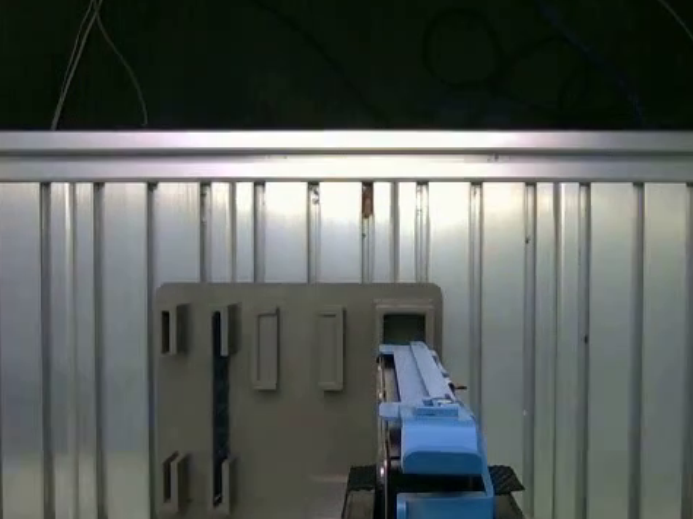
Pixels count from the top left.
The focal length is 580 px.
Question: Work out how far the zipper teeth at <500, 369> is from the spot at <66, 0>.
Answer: No zipper teeth in view, so I can't say.

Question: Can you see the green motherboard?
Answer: no

